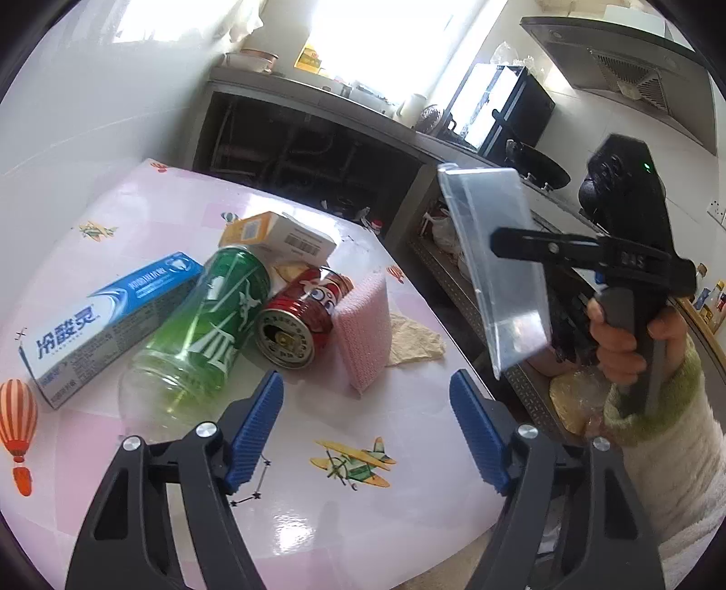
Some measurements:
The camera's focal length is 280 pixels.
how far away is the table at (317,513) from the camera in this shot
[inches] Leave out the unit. 5.7
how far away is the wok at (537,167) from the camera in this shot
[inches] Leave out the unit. 29.5
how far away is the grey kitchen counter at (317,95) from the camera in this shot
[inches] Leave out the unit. 33.8
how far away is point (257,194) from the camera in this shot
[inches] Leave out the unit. 20.2
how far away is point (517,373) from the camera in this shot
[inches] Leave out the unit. 25.7
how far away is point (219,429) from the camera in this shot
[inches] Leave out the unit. 2.8
